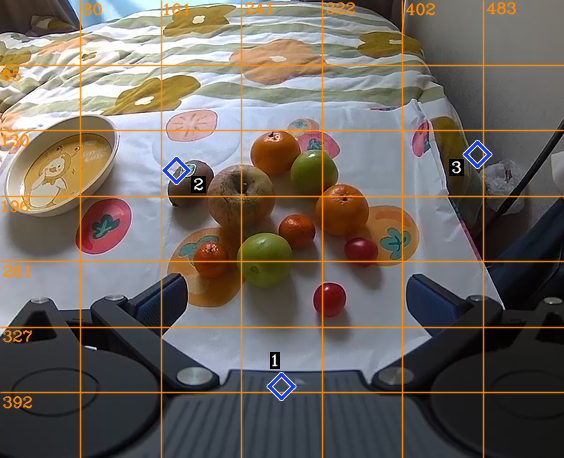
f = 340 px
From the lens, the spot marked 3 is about 99 cm away.
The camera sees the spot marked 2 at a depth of 41 cm.
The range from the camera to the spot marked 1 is 6 cm.
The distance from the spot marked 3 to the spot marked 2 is 99 cm.
